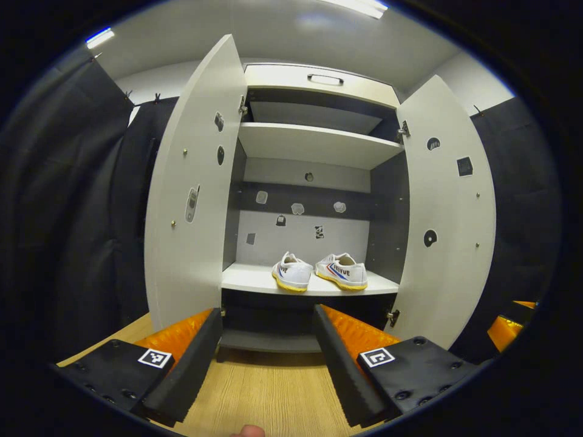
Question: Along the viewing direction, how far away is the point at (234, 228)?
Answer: 59.2cm

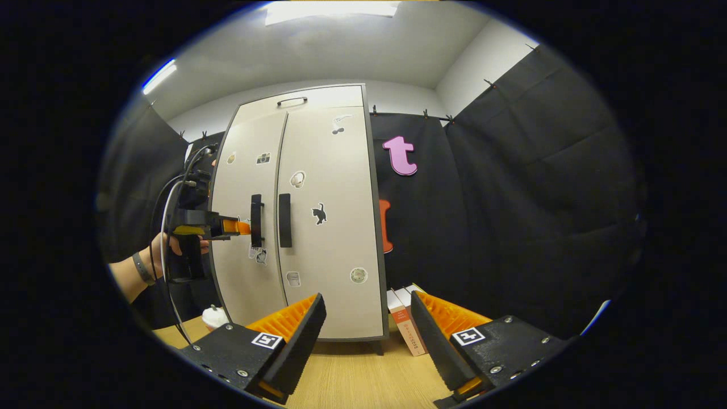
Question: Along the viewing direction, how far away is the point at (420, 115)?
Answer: 108.6cm

